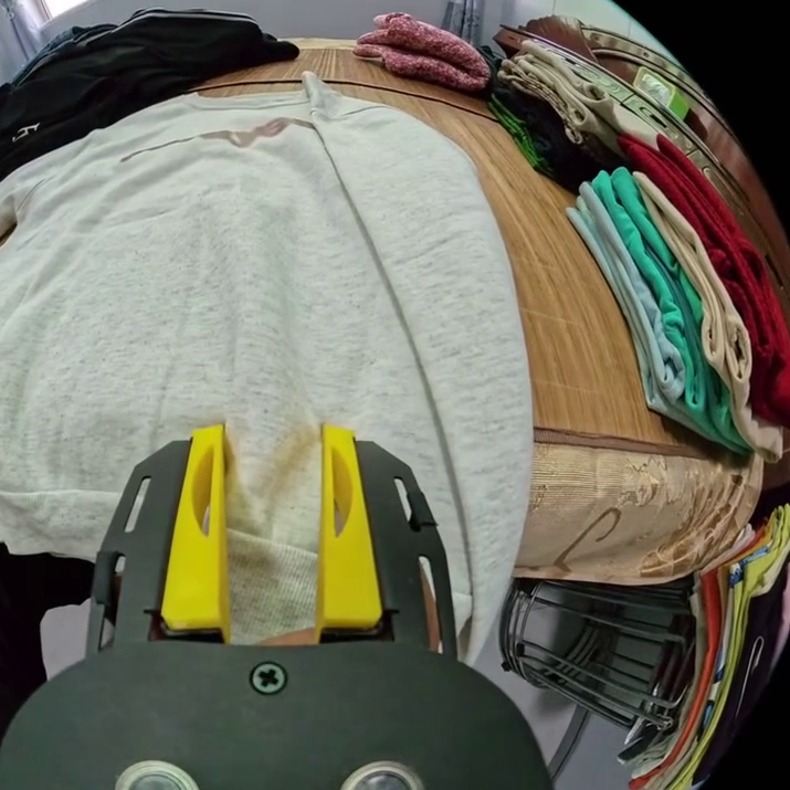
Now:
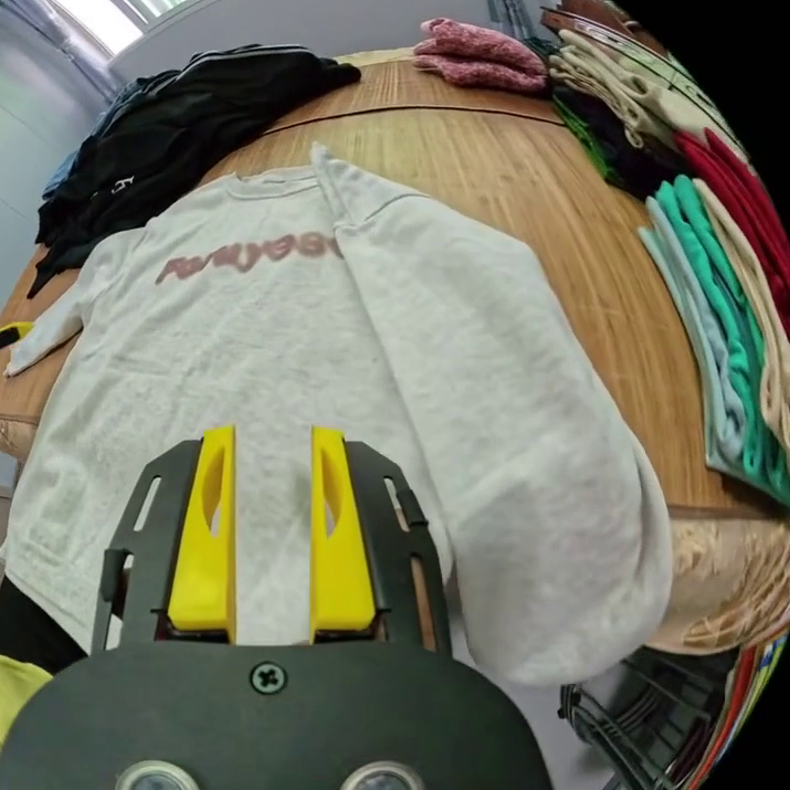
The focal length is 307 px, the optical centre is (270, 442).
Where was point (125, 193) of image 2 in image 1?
[26, 141]
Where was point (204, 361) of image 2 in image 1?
[100, 294]
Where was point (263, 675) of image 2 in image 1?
on the gripper
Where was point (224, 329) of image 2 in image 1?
[128, 258]
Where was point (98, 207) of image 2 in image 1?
out of view
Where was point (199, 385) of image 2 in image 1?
[92, 321]
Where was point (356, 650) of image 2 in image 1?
on the gripper
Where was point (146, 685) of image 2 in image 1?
on the gripper
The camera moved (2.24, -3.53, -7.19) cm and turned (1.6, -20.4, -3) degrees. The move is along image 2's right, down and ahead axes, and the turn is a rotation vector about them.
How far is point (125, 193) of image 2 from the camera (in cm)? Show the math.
In image 1: (26, 141)
Lens distortion: too large to triangulate
Estimated depth ≈ 56.7 cm
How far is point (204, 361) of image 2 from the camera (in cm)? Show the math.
In image 1: (100, 294)
Lens distortion: too large to triangulate
Estimated depth ≈ 33.9 cm
